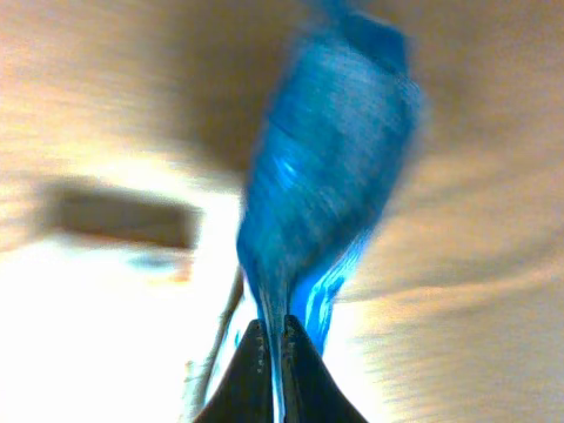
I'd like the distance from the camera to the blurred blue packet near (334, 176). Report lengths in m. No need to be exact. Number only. 0.12
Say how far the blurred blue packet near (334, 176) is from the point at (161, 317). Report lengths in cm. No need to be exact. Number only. 8
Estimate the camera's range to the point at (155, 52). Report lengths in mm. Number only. 109
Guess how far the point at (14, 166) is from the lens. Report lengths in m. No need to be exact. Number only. 0.12
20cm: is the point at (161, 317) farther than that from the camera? Nope
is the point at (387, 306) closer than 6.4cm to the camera Nope
